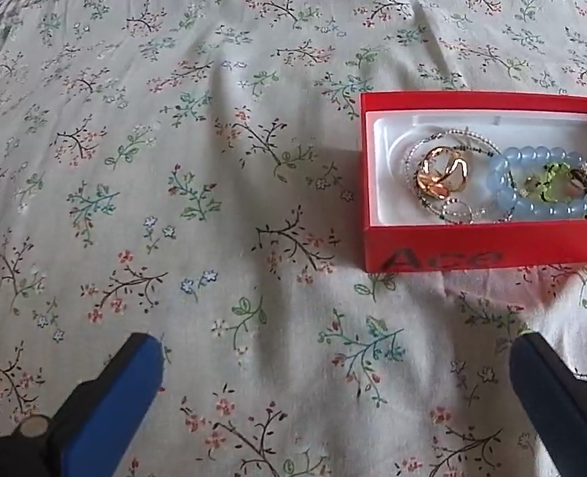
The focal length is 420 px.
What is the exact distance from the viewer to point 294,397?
0.214 meters

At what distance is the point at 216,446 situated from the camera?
201 mm

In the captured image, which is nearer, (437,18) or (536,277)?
(536,277)

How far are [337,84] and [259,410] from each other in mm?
241

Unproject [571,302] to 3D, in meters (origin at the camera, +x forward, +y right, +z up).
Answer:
(0.199, 0.159, -0.039)

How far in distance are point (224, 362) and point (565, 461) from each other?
18.8 cm

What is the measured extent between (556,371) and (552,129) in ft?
0.659

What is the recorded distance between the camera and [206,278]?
0.247 metres

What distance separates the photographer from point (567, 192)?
0.200m

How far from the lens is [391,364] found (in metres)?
0.215

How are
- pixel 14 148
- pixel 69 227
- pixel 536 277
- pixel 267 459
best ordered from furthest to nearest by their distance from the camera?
pixel 14 148 > pixel 69 227 > pixel 536 277 > pixel 267 459

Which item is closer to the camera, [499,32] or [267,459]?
[267,459]

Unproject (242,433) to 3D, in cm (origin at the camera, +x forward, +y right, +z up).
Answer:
(20.6, -2.9, -10.5)

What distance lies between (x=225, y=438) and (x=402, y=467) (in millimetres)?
94

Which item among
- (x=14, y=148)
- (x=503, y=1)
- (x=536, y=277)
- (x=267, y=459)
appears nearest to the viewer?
(x=267, y=459)

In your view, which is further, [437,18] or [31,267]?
[437,18]

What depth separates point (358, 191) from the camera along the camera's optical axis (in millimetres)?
263

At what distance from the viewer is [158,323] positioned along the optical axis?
0.779ft

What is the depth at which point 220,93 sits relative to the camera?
1.038 feet

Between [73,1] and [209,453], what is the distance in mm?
541

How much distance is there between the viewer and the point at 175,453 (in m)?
0.199

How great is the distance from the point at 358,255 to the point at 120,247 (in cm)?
15.7

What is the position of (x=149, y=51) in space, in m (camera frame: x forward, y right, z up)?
(0.379, -0.152, 0.189)
